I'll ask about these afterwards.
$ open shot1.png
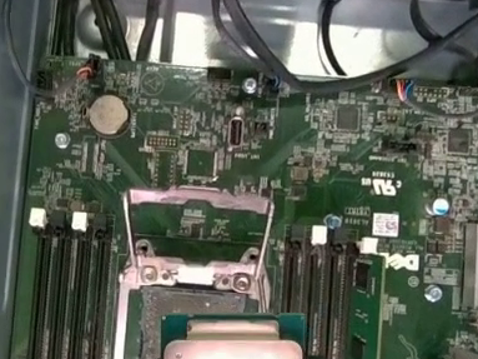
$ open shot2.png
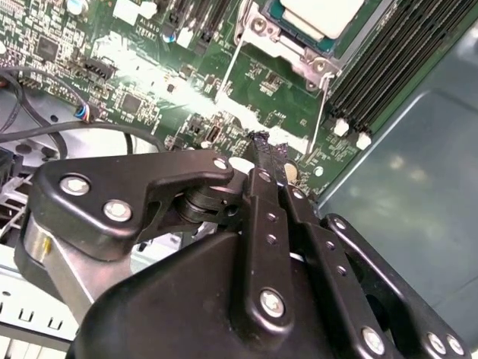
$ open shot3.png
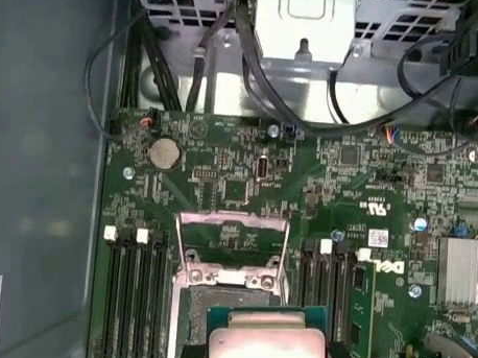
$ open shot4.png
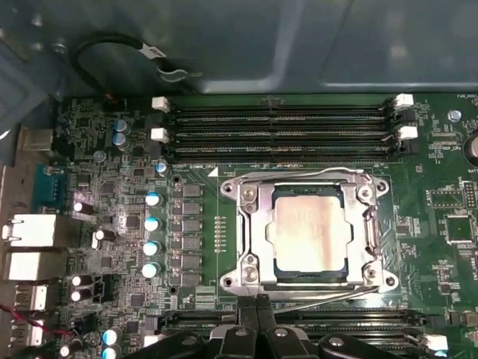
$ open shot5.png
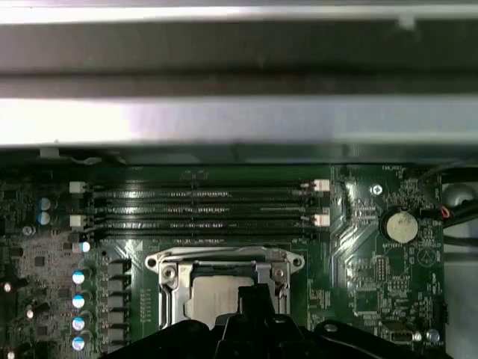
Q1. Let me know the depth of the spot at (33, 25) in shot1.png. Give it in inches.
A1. 9.6 in.

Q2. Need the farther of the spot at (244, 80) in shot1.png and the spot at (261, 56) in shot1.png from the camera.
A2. The spot at (244, 80) in shot1.png.

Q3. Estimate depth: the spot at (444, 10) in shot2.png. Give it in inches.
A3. 7.0 in.

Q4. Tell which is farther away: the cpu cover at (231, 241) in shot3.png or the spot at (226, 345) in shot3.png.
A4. The cpu cover at (231, 241) in shot3.png.

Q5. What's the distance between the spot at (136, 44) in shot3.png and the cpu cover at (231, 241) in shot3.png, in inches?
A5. 6.1 in.

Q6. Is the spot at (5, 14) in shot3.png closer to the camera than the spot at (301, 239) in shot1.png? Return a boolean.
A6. True

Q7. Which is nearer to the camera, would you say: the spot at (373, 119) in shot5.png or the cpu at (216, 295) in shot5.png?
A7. The spot at (373, 119) in shot5.png.

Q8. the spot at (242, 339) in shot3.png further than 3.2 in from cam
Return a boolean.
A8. True

